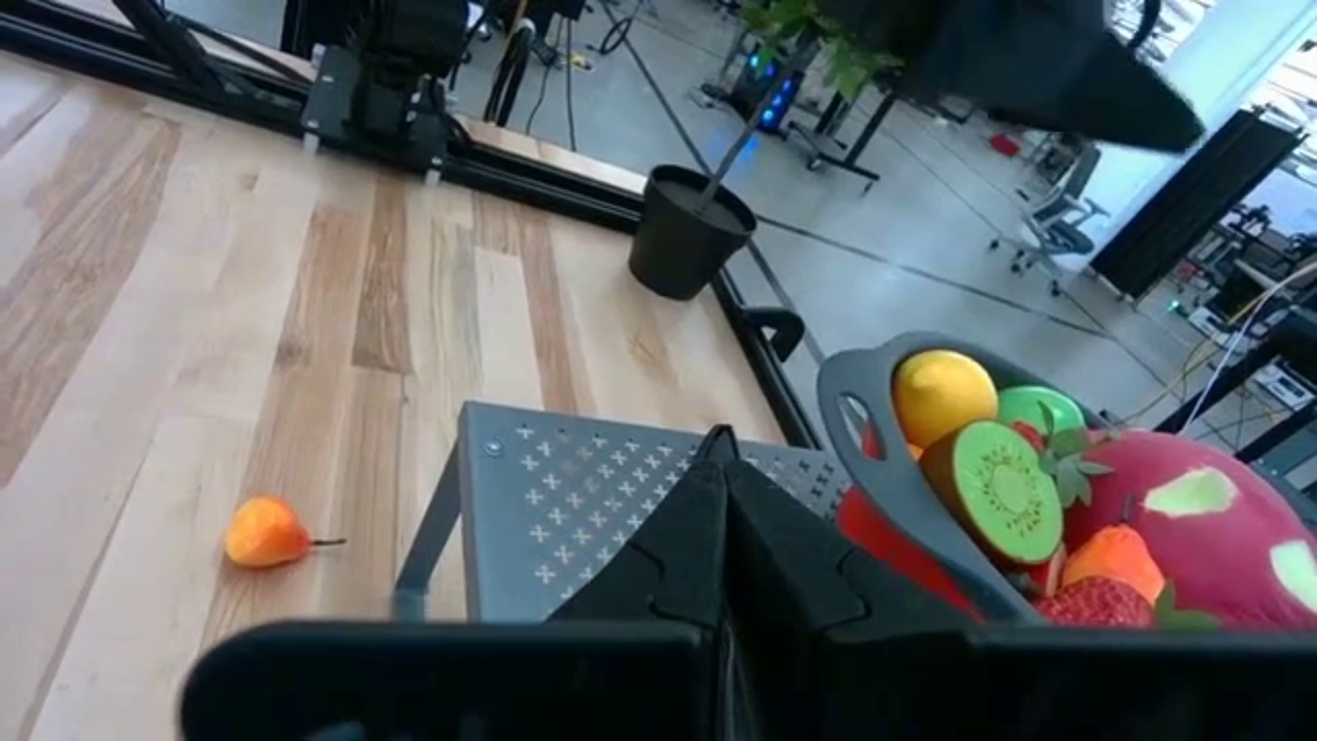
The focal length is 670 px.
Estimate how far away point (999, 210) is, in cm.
568.1
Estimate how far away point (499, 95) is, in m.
1.432
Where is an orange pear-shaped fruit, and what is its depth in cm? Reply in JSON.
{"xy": [268, 538], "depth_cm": 30.6}
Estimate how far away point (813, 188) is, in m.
4.500
